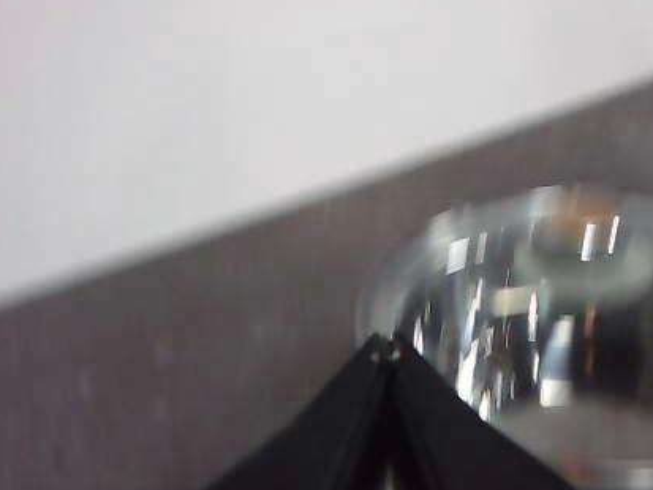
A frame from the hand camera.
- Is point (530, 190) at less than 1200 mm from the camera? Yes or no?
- Yes
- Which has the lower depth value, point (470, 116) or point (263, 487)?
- Point (263, 487)
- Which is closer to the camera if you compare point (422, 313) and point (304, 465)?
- Point (304, 465)
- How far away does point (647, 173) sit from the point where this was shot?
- Approx. 771 mm
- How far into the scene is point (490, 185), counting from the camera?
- Approx. 810 mm
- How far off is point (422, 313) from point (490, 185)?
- Approx. 403 mm
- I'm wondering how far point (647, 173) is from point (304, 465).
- Approx. 781 mm
